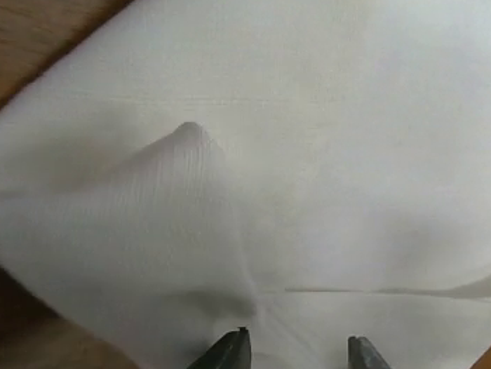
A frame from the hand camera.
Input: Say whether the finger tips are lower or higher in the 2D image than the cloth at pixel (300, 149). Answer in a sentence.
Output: The finger tips are lower in the 2D image.
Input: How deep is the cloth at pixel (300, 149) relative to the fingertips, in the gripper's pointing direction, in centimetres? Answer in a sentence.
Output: Projected onto the approach axis, the distance from the fingertips to the cloth at pixel (300, 149) comes to 6.3 centimetres.
